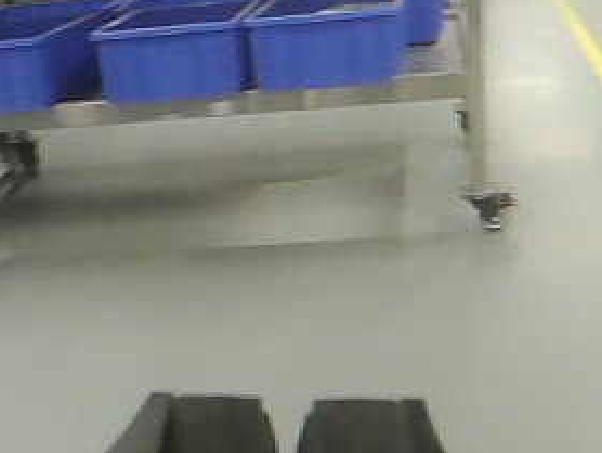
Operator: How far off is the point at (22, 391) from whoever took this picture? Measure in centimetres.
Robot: approx. 205.0 centimetres
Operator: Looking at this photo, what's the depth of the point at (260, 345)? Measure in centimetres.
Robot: approx. 211.2 centimetres
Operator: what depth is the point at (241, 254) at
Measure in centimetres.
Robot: approx. 254.7 centimetres
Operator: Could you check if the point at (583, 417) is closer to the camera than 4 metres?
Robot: yes
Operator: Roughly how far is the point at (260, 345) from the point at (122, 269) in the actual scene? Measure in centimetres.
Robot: approx. 56.9 centimetres
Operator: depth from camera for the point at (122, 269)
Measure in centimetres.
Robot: approx. 254.1 centimetres
